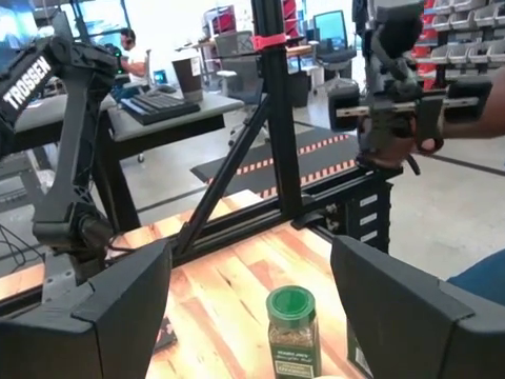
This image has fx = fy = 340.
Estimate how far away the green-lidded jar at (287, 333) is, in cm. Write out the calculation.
True size ≈ 4.6 cm
Edge pixels: (268, 335), (318, 330)
Size in pixels = √((318 - 268)² + (335 - 330)²) = 50 px
Depth = focal length · true size / size in pixels = 340 · 4.6 / 50 = 31.3 cm
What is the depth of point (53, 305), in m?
0.063
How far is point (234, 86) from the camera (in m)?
3.446
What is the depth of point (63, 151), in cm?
50.1
